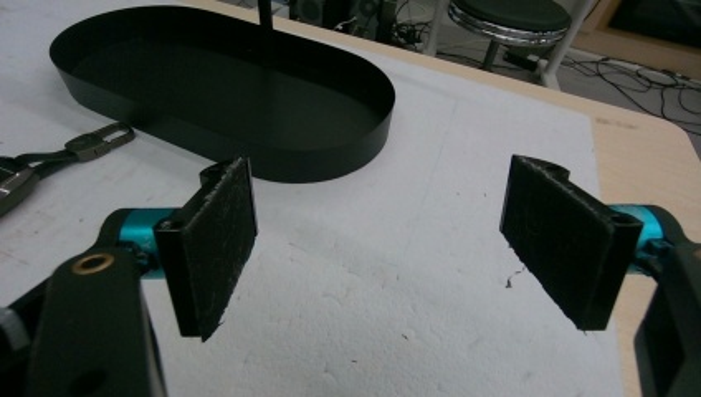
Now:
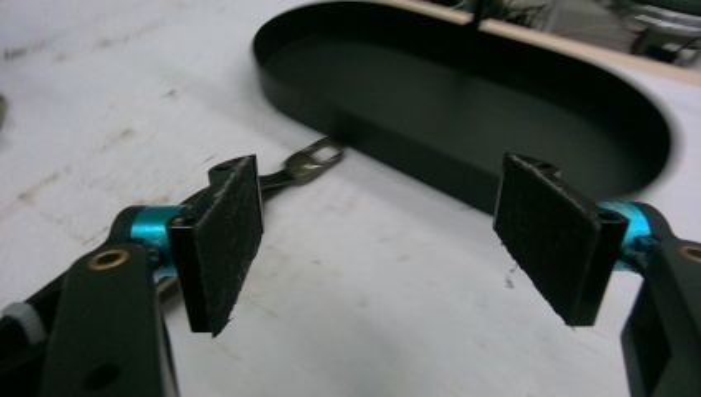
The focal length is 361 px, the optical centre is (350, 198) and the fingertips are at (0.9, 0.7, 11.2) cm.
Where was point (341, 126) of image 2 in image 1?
[134, 114]
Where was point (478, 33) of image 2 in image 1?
[273, 32]
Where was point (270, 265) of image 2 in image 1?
[34, 225]
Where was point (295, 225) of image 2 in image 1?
[68, 193]
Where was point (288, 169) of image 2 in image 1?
[72, 147]
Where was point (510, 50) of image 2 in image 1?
[300, 47]
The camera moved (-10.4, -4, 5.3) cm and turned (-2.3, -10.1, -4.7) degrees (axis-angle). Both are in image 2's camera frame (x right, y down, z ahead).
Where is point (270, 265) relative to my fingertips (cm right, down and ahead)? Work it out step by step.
Match in image 1: (34, 225)
Lens distortion: small
Corrected for the turn = (34, 225) rotated by (2.3, 10.1, 4.7) degrees = (132, 188)
Shift in x = 132 - 270 = -138 px
Pixels from centre = 132 - 350 = -218 px
Depth = (focal length * move right - pixels from centre * move ahead) / shift = (361 * (-10.4) - (-218) * 5.3) / (-138) = (-3754.4 - (-1155.4)) / (-138) = -2599 / (-138) = 18.8 cm
Right of the camera = (x - centre x) * depth / focal length = (270 - 350) * 18.8 / 361 = -4.2 cm
Down from the camera = (y - centre y) * depth / focal length = (265 - 198) * 18.8 / 361 = 3.5 cm
Offset = (right, down, depth) - fingertips = (-4.2, 3.5, 18.8) - (0.9, 0.7, 11.2) = (-5.1, 2.8, 7.6) cm
Between the fingers? no
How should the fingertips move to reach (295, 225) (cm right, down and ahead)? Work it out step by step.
Match in image 1: (68, 193)
Lens distortion: small
Corrected for the turn = (68, 193) rotated by (2.3, 10.1, 4.7) degrees = (160, 162)
Shift in x = 160 - 295 = -135 px
Pixels from centre = 160 - 350 = -190 px
Depth = (focal length * move right - pixels from centre * move ahead) / shift = (361 * (-10.4) - (-190) * 5.3) / (-135) = (-3754.4 - (-1007)) / (-135) = -2747.4 / (-135) = 20.4 cm
Right of the camera = (x - centre x) * depth / focal length = (295 - 350) * 20.4 / 361 = -3.1 cm
Down from the camera = (y - centre y) * depth / focal length = (225 - 198) * 20.4 / 361 = 1.5 cm
Offset = (right, down, depth) - fingertips = (-3.1, 1.5, 20.4) - (0.9, 0.7, 11.2) = (-4.0, 0.8, 9.2) cm
Between the fingers? no
